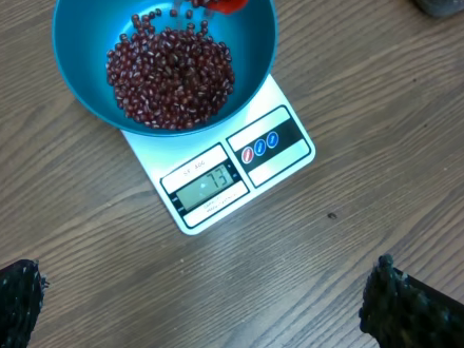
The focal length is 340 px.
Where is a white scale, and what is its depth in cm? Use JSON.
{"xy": [211, 168], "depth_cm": 32.2}
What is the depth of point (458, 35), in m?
0.38
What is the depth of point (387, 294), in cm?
8.6
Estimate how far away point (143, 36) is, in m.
0.31
